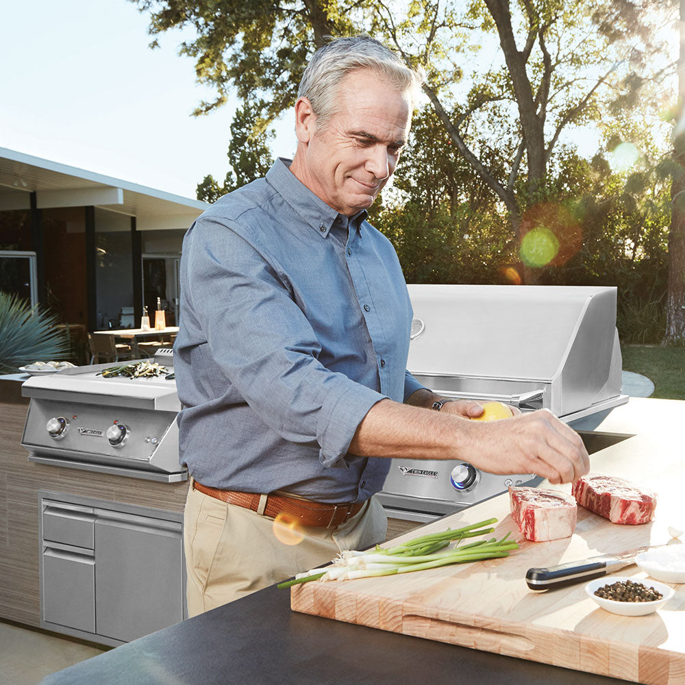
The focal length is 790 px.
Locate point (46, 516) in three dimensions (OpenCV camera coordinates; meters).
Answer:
(-1.20, 0.70, 3.18)

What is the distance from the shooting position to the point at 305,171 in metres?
1.49

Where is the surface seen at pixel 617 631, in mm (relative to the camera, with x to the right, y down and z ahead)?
(342, 359, 975)

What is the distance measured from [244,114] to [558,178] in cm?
624

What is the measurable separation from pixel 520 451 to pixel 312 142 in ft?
2.23

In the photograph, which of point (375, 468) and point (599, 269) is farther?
point (599, 269)

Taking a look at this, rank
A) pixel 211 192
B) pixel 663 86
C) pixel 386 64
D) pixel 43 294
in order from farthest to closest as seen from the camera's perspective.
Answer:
pixel 211 192
pixel 43 294
pixel 663 86
pixel 386 64

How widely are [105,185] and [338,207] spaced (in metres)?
11.4

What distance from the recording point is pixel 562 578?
1117 mm

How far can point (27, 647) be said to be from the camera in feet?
10.6

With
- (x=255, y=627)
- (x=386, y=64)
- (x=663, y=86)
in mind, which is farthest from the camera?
(x=663, y=86)

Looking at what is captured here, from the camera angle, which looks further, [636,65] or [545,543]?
[636,65]

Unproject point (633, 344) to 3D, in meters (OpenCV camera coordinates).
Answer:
(4.15, 0.02, 11.17)

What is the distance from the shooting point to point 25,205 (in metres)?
12.6

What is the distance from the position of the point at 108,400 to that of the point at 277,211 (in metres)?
1.69

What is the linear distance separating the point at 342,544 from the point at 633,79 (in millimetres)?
11242

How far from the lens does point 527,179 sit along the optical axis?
488 inches

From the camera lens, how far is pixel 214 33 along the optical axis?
13.5 meters

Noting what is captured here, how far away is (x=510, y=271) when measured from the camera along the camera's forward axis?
1220 centimetres

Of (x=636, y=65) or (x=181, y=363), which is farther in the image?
(x=636, y=65)

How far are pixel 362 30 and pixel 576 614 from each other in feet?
44.0

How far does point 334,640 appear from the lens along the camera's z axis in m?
1.04

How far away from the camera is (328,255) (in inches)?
58.7
